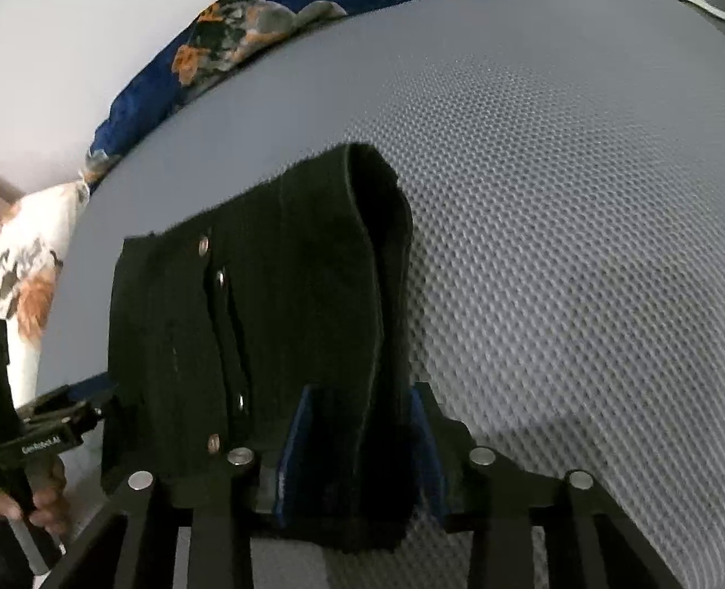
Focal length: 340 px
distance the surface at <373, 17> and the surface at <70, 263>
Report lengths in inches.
25.5 in
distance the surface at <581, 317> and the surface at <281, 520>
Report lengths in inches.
4.9 in
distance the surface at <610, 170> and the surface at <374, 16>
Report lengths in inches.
14.3 in
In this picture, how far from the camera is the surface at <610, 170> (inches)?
5.4 in
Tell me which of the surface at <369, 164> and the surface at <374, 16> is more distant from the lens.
the surface at <374, 16>
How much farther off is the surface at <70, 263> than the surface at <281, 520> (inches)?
16.0 in
